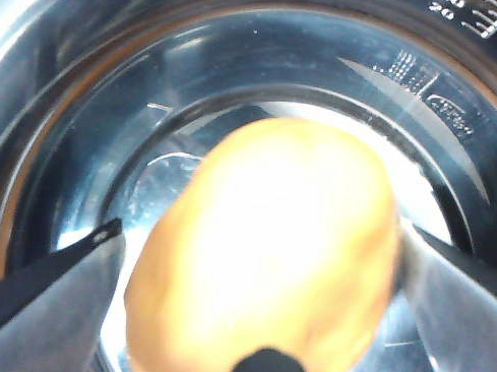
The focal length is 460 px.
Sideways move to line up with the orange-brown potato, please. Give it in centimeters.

0.2 cm to the right.

